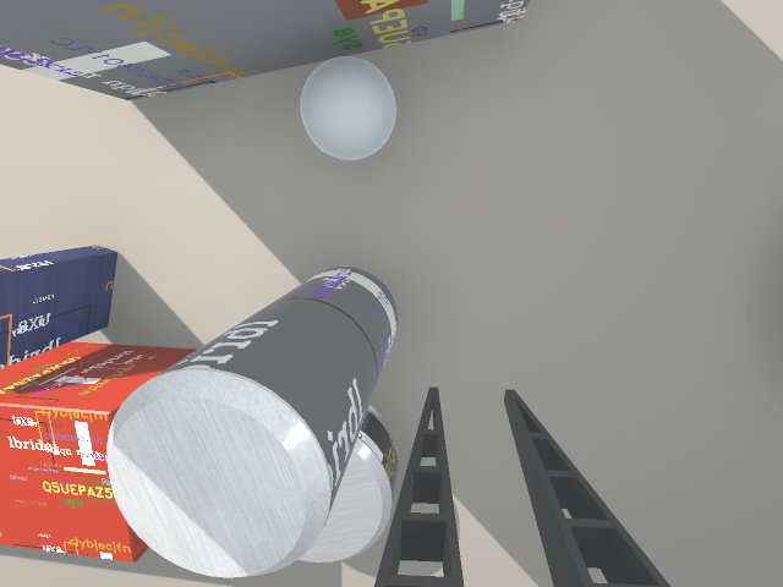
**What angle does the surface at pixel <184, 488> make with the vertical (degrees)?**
90

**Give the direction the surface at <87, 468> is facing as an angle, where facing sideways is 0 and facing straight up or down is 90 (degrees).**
90

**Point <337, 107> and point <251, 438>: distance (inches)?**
5

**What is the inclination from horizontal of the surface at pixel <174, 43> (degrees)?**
90

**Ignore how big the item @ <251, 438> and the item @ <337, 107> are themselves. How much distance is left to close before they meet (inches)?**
2

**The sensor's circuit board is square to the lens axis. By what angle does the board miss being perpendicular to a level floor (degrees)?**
74

